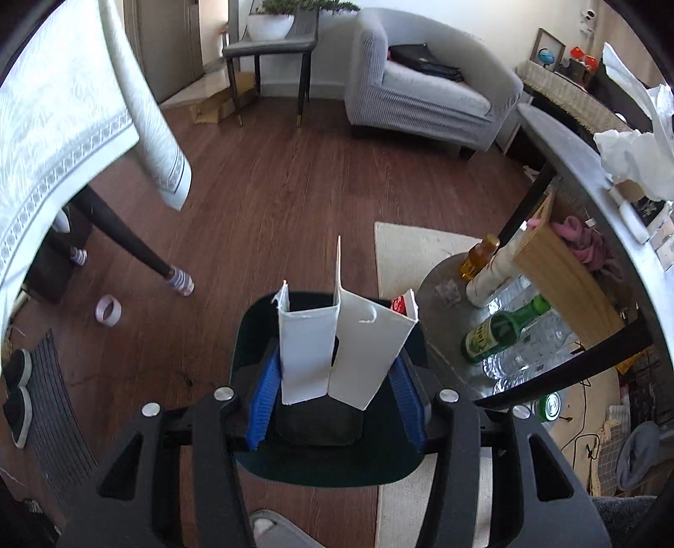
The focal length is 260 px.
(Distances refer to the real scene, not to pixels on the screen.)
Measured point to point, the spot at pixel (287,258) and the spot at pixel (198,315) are 0.275 m apart.
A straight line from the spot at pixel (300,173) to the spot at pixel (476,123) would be 0.772 m long.
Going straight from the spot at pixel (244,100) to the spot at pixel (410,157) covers 0.997 m.
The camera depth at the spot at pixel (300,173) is 0.870 m.
